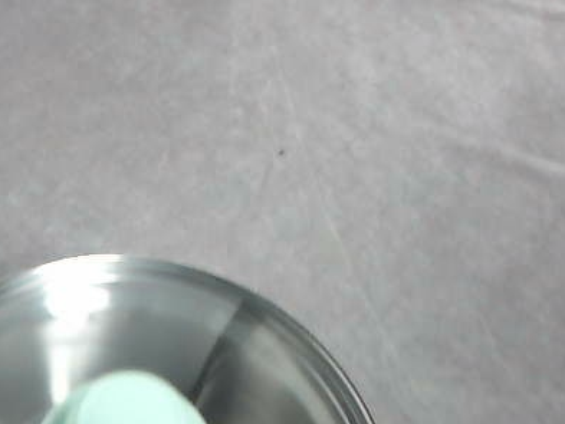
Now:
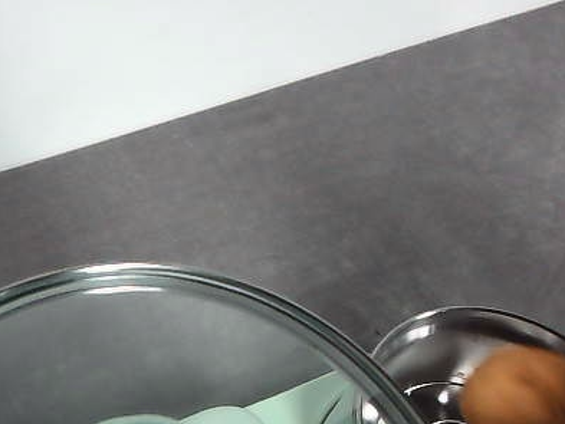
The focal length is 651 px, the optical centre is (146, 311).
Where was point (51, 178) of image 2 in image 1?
out of view
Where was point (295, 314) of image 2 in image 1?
moved
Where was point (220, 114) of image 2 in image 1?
out of view
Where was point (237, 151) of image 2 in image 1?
out of view
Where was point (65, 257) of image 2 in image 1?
out of view
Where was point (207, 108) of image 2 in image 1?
out of view
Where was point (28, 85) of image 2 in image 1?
out of view
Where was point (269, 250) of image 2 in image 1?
out of view
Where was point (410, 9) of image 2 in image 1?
out of view
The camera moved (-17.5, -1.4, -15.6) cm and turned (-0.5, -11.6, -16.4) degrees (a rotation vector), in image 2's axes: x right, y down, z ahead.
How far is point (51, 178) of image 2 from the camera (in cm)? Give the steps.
Match in image 1: out of view, so can't triangulate
Depth ≈ 61.0 cm
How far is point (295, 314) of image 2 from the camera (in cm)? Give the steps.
Match in image 1: it moved, so can't triangulate
Depth ≈ 18.3 cm
